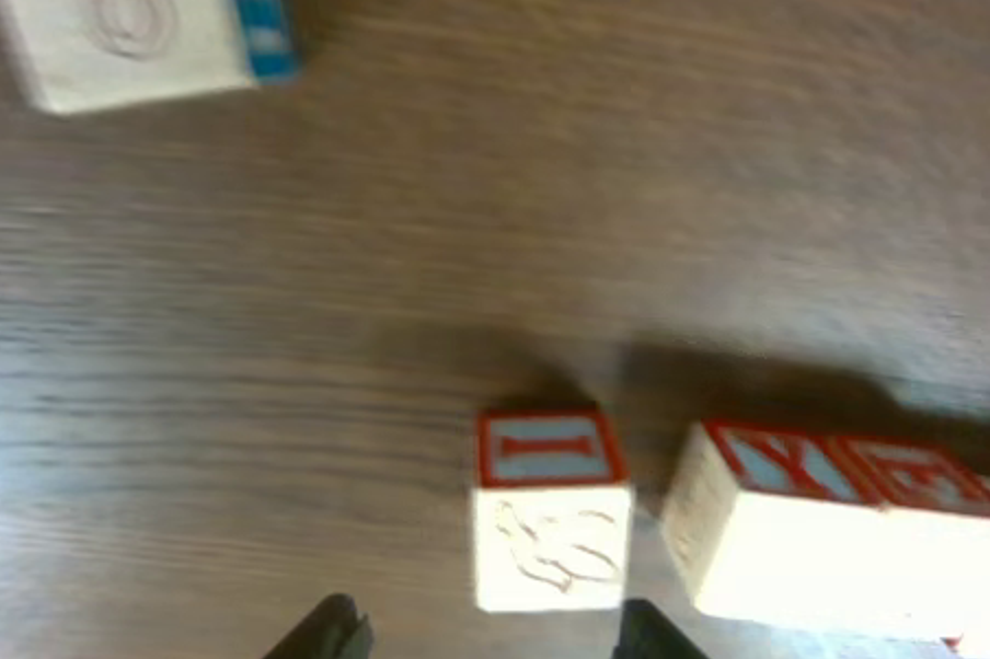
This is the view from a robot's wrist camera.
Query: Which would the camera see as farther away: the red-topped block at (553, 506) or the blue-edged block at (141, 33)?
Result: the red-topped block
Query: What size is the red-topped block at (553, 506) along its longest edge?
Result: 4.2 centimeters
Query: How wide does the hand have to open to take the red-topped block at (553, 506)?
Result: 3.0 centimeters
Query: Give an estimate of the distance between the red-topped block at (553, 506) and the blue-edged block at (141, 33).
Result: 10.0 centimeters
